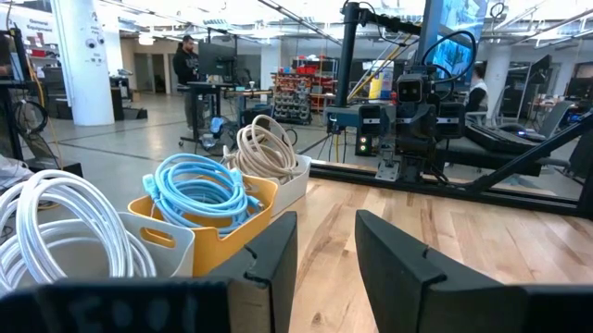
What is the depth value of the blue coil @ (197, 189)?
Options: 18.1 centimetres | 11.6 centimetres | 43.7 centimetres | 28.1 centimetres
43.7 centimetres
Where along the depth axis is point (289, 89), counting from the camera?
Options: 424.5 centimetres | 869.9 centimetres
424.5 centimetres
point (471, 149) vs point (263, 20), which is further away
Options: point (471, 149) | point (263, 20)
point (263, 20)
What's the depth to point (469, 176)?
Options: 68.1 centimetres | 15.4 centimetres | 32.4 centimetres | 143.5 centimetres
68.1 centimetres
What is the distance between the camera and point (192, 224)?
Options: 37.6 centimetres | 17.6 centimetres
37.6 centimetres
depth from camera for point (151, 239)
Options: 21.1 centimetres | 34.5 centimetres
34.5 centimetres
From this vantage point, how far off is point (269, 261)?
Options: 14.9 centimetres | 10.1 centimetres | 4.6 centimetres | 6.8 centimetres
6.8 centimetres
